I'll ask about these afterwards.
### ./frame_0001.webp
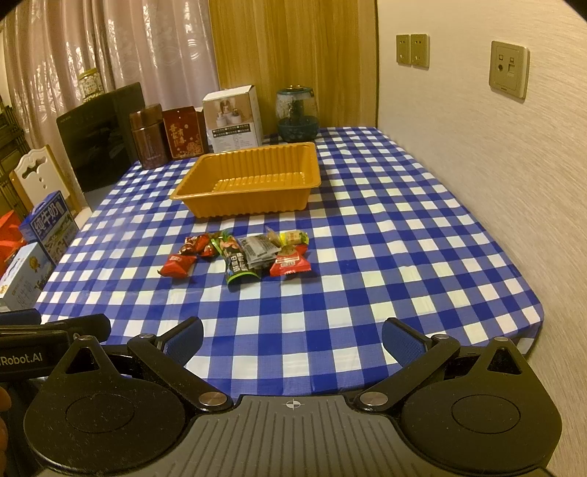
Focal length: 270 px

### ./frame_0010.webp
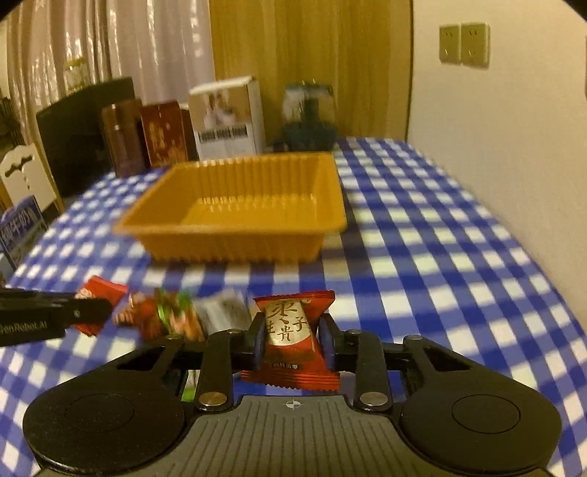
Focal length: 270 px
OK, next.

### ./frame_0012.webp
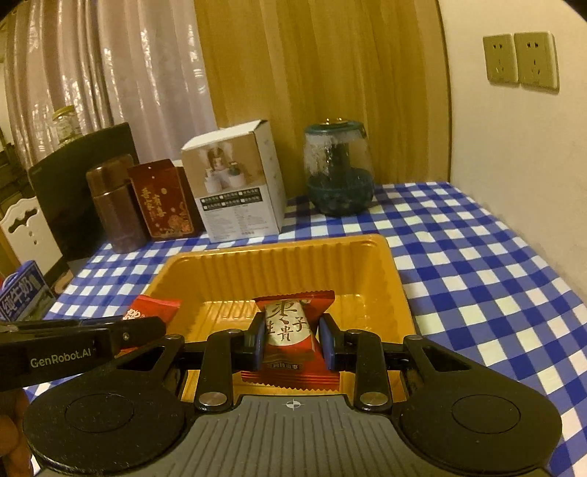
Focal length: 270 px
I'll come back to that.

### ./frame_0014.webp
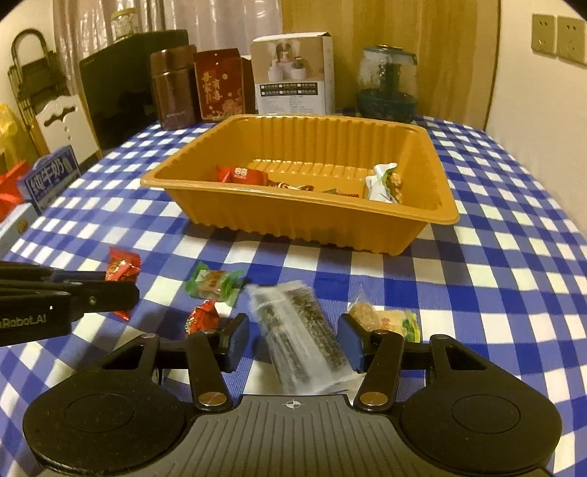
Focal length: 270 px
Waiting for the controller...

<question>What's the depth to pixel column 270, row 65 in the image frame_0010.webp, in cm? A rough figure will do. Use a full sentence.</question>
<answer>The camera sees pixel column 270, row 65 in the image frame_0010.webp at a depth of 55 cm.</answer>
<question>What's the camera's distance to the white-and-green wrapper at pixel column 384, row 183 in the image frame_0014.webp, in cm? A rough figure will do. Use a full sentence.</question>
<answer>The scene depth at the white-and-green wrapper at pixel column 384, row 183 in the image frame_0014.webp is 26 cm.</answer>
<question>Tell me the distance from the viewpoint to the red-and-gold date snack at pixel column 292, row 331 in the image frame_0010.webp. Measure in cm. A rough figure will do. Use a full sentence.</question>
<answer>The red-and-gold date snack at pixel column 292, row 331 in the image frame_0010.webp appears at a camera distance of 12 cm.</answer>
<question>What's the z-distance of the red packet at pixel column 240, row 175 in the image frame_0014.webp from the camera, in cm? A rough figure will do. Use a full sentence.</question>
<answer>The image puts the red packet at pixel column 240, row 175 in the image frame_0014.webp at a depth of 29 cm.</answer>
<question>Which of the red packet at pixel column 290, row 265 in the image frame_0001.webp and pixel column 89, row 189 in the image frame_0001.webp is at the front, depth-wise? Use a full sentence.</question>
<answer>Checking the red packet at pixel column 290, row 265 in the image frame_0001.webp against pixel column 89, row 189 in the image frame_0001.webp, the one with less depth is the red packet at pixel column 290, row 265 in the image frame_0001.webp.</answer>
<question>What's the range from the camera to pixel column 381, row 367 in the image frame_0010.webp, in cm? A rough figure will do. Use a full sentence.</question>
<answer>The distance between the camera and pixel column 381, row 367 in the image frame_0010.webp comes out to 7 cm.</answer>
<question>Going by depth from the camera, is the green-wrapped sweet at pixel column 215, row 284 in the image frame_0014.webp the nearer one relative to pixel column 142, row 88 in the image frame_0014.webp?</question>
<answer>Yes.</answer>
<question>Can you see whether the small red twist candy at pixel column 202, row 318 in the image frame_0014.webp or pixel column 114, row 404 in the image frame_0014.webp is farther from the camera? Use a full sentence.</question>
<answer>When the small red twist candy at pixel column 202, row 318 in the image frame_0014.webp and pixel column 114, row 404 in the image frame_0014.webp are compared by camera distance, the farther is the small red twist candy at pixel column 202, row 318 in the image frame_0014.webp.</answer>
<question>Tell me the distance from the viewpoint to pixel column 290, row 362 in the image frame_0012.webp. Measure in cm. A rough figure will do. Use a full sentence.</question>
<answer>The camera sees pixel column 290, row 362 in the image frame_0012.webp at a depth of 12 cm.</answer>
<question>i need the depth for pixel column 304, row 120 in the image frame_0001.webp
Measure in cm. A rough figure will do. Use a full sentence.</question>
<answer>Relative to the camera, pixel column 304, row 120 in the image frame_0001.webp sits at a depth of 72 cm.</answer>
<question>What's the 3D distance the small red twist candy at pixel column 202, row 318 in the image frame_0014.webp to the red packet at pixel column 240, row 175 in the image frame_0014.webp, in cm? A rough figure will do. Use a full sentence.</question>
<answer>The Euclidean distance from the small red twist candy at pixel column 202, row 318 in the image frame_0014.webp to the red packet at pixel column 240, row 175 in the image frame_0014.webp measures 17 cm.</answer>
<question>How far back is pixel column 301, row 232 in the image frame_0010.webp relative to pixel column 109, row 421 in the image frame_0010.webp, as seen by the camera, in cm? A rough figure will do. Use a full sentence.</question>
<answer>Along the optical axis, pixel column 301, row 232 in the image frame_0010.webp is offset behind pixel column 109, row 421 in the image frame_0010.webp by 22 cm.</answer>
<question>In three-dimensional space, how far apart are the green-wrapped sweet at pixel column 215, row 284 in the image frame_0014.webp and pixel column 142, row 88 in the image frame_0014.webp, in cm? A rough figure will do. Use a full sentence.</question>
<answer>Between the green-wrapped sweet at pixel column 215, row 284 in the image frame_0014.webp and pixel column 142, row 88 in the image frame_0014.webp, the distance is 79 cm.</answer>
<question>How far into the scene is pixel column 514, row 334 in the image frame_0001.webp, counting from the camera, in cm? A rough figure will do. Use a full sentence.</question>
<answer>Pixel column 514, row 334 in the image frame_0001.webp appears at a camera distance of 25 cm.</answer>
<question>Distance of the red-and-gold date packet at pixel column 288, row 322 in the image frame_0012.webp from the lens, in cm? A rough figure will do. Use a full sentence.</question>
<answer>The scene depth at the red-and-gold date packet at pixel column 288, row 322 in the image frame_0012.webp is 13 cm.</answer>
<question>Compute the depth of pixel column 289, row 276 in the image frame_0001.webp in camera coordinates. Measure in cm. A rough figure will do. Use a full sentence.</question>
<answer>Measured from the camera, pixel column 289, row 276 in the image frame_0001.webp is 37 cm away.</answer>
